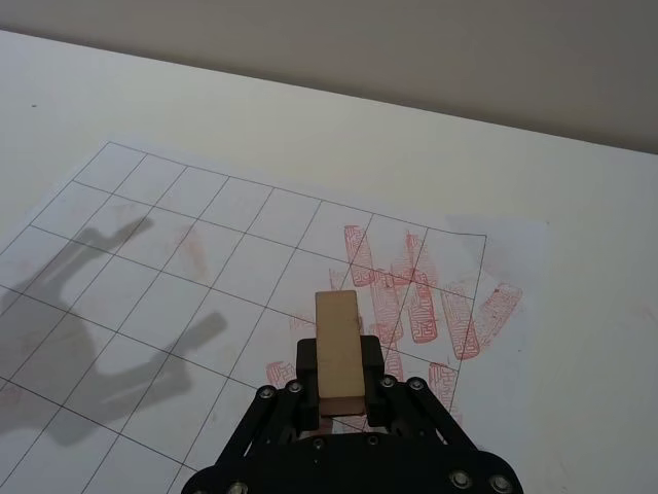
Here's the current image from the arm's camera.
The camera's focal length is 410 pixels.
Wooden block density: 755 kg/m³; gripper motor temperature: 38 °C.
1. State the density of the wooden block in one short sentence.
The wooden block's density is 755 kg/m³.
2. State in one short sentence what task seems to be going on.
A robot gripper seems to be using a wooden block to stamp red marks on gridded paper.
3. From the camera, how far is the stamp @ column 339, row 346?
It's 165 millimetres away.
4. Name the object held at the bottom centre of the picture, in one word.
Block
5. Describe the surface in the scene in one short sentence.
A sheet of paper with a printed grid lies on a plain white surface.
